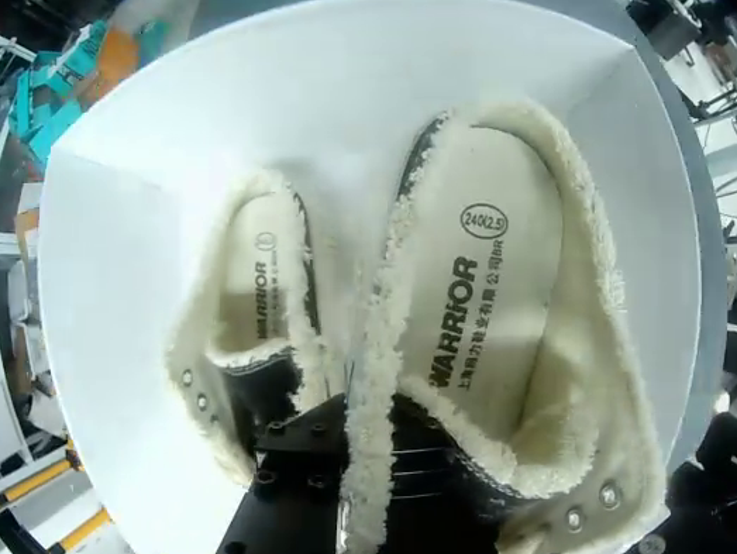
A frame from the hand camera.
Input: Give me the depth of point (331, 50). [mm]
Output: 215
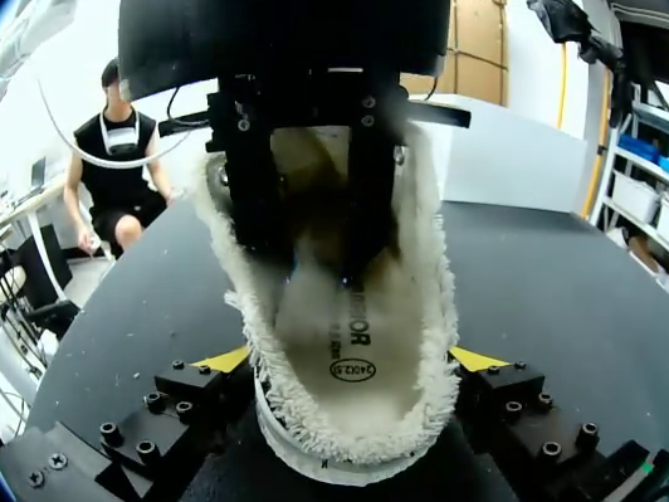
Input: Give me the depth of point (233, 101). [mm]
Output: 86
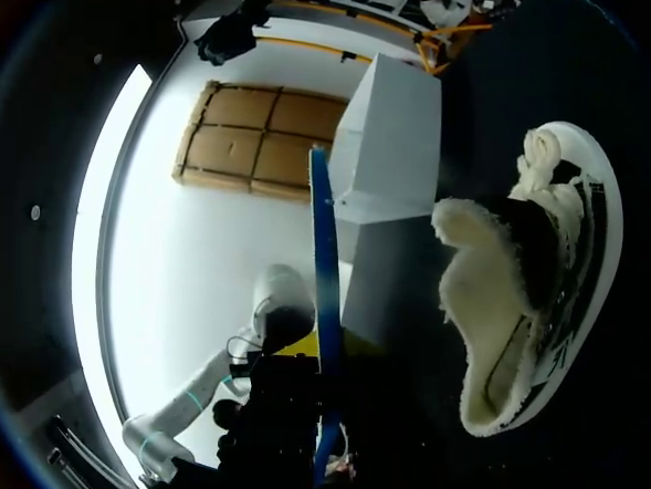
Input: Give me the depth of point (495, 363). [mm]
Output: 146
